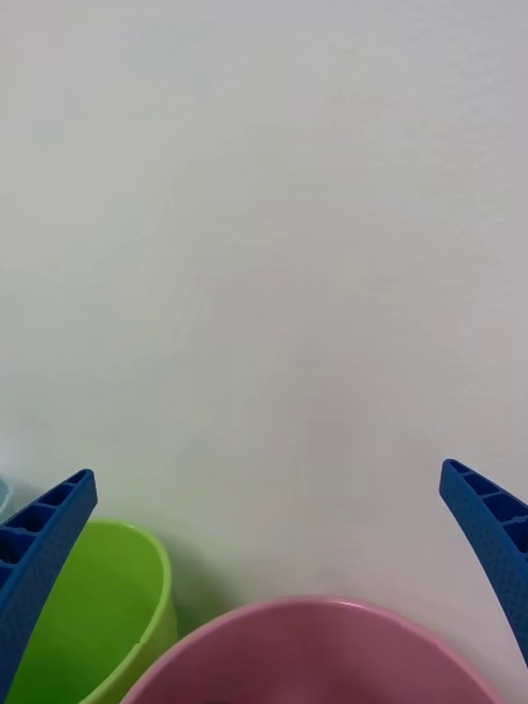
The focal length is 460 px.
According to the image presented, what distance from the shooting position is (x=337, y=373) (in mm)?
232

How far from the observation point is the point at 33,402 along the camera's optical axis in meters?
0.381

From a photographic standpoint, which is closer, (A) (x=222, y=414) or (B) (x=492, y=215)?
(B) (x=492, y=215)

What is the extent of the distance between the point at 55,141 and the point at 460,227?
25.1cm

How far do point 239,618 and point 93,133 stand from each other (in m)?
0.283

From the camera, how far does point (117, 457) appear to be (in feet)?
1.121

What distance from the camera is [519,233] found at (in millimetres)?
176

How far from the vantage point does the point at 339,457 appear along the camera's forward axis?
9.56 inches

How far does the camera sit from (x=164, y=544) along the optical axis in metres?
0.344

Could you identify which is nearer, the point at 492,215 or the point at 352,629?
the point at 492,215

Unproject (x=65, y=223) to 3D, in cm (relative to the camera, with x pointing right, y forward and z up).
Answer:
(-13.2, 30.3, 8.6)

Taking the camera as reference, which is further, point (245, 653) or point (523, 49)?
point (245, 653)

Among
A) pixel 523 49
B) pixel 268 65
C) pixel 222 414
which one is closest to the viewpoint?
pixel 523 49

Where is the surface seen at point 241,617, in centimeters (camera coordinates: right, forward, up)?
(-1.1, 23.0, -13.3)

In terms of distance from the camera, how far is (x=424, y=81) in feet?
0.597

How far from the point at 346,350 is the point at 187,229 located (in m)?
0.111

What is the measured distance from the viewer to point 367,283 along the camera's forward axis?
21.4 centimetres

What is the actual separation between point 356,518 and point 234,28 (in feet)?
0.834

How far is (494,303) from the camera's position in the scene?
0.188 meters

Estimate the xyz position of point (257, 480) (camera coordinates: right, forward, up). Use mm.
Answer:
(-4, 276, -77)

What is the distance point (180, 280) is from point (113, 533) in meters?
0.186

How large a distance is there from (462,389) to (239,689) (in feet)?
0.625

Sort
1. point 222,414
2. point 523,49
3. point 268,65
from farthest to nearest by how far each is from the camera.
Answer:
point 222,414
point 268,65
point 523,49
